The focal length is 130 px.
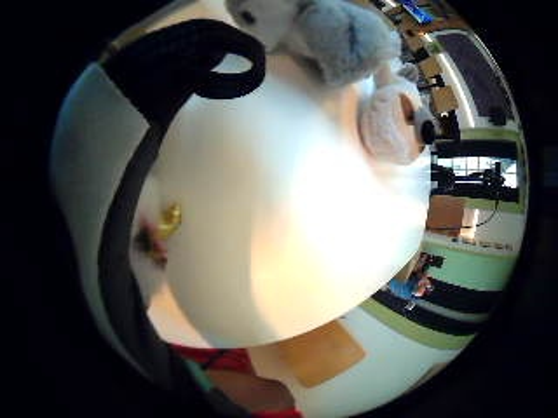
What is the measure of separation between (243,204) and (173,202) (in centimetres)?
5.3

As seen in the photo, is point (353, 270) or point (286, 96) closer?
point (286, 96)

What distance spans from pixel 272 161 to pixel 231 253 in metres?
0.082

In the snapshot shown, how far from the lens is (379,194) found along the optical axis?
0.503ft

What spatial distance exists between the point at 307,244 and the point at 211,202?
9.2 centimetres

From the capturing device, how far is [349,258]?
5.72 inches

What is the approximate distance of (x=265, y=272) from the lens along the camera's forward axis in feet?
0.363

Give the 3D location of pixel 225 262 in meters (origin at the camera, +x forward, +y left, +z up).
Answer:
(0.097, 0.047, -0.050)

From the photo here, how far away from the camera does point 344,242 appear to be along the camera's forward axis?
0.454 ft

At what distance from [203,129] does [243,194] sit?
5.8cm

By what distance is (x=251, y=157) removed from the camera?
0.095m

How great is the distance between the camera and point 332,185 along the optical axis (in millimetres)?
123

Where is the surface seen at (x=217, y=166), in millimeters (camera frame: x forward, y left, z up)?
(86, 48, 25)

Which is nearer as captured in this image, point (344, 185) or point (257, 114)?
point (257, 114)

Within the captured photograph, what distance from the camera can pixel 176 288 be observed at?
8.1 cm

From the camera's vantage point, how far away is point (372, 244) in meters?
0.161

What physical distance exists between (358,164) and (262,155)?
0.350 ft

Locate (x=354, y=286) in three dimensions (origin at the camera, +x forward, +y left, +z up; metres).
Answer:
(0.161, -0.108, -0.130)

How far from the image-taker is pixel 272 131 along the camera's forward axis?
3.83 inches

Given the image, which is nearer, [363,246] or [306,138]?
[306,138]

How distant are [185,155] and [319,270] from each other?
164 millimetres
